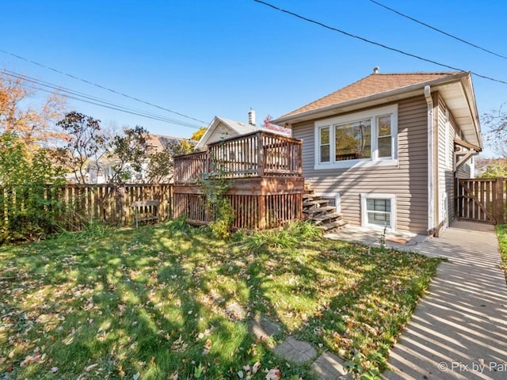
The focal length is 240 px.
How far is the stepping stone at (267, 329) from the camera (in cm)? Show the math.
Edges: (251, 327), (280, 327)
Actual size ≈ 26.9 cm
Size in the image = 280 − 251 = 29 px
Depth = focal length × actual size ÷ size in the image = 240 × 26.9 ÷ 29 = 222.6 cm
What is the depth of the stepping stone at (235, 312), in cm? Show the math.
Edges: (226, 305), (245, 316)
Actual size ≈ 23.2 cm
Size in the image = √((245 − 226)² + (316 − 305)²) = 22 px
Depth = focal length × actual size ÷ size in the image = 240 × 23.2 ÷ 22 = 253.1 cm
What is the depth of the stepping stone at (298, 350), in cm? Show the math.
Edges: (277, 345), (316, 356)
Actual size ≈ 31.7 cm
Size in the image = √((316 − 277)² + (356 − 345)²) = 41 px
Depth = focal length × actual size ÷ size in the image = 240 × 31.7 ÷ 41 = 185.6 cm
